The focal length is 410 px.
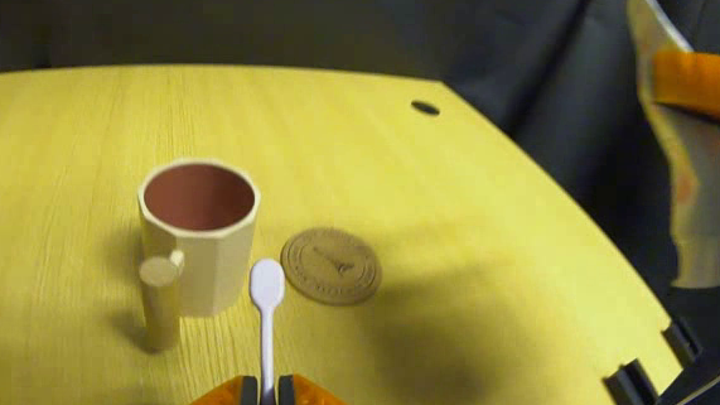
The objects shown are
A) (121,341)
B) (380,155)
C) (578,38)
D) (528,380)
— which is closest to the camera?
(121,341)

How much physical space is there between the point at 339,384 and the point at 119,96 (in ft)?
1.579

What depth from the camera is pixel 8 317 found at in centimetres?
19.7

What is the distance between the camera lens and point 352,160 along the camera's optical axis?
48.7 cm

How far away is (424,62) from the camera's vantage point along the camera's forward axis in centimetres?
73.6

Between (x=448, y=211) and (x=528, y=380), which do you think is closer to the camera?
(x=528, y=380)

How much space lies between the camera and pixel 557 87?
0.823 metres

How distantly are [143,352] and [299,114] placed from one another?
0.410m

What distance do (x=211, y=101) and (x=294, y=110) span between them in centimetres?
11.6

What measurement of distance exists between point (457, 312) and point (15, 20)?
27.82 inches

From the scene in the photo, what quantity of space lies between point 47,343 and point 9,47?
0.537 metres

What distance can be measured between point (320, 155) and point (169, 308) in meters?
0.318

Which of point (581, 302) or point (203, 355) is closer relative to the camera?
point (203, 355)

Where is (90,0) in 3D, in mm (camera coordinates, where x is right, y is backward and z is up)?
(-357, -407, 332)

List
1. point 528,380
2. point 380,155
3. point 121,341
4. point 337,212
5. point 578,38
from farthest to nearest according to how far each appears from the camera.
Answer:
point 578,38, point 380,155, point 337,212, point 528,380, point 121,341

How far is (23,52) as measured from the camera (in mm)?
418

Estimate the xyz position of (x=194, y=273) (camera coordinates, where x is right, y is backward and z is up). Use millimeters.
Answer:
(-97, -222, -48)

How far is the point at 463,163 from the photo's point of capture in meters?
0.564

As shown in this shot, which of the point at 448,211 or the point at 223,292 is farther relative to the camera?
the point at 448,211

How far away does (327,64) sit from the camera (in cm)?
66.8

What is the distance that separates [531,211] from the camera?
1.715 ft

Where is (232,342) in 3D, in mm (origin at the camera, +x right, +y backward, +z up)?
(-86, -258, -113)

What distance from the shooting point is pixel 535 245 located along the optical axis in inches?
18.30
